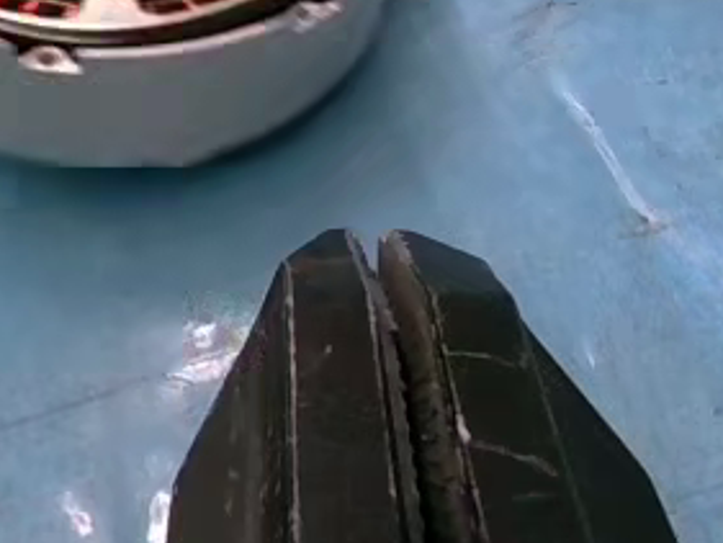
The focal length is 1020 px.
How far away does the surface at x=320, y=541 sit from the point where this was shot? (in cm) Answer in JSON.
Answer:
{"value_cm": 6.1}
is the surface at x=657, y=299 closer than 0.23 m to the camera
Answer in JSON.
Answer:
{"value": true}
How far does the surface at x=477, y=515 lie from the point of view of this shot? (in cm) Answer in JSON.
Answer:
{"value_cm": 6.3}
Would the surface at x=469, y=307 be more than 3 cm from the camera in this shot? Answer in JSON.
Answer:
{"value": true}
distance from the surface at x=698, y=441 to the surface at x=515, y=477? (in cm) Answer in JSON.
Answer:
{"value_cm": 7.8}
